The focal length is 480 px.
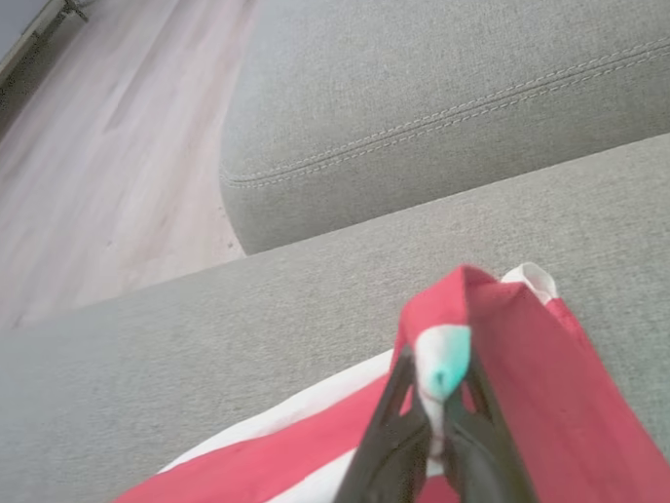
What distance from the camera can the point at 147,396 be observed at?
241mm

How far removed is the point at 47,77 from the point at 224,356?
2709mm

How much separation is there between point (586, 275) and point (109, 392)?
23.4 centimetres

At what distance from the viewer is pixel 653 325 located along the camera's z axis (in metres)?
0.13

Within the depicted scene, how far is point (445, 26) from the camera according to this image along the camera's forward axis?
347 mm

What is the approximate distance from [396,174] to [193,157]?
104.3 cm

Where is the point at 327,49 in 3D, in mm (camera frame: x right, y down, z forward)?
(-3, -161, 416)

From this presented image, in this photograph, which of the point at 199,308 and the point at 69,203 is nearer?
the point at 199,308

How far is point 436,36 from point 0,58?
2508 millimetres

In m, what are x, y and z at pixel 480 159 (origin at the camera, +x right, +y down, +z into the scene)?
(0.094, -0.060, 0.310)

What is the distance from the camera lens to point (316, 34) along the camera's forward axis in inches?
17.34

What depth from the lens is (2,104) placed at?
2.64 m

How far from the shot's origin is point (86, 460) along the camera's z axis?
0.23 m

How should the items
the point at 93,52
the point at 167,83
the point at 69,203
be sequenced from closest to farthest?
1. the point at 69,203
2. the point at 167,83
3. the point at 93,52

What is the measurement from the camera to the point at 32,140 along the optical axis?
2.04 meters

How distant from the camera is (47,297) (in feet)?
4.16

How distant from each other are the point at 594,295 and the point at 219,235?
93.9cm

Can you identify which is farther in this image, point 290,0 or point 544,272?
point 290,0

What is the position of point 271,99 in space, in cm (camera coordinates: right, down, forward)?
(-4.9, -12.1, 42.2)

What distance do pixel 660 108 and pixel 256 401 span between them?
273mm

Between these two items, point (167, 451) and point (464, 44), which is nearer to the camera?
point (167, 451)

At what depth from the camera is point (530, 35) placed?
298 millimetres

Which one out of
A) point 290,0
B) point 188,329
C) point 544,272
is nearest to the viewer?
point 544,272
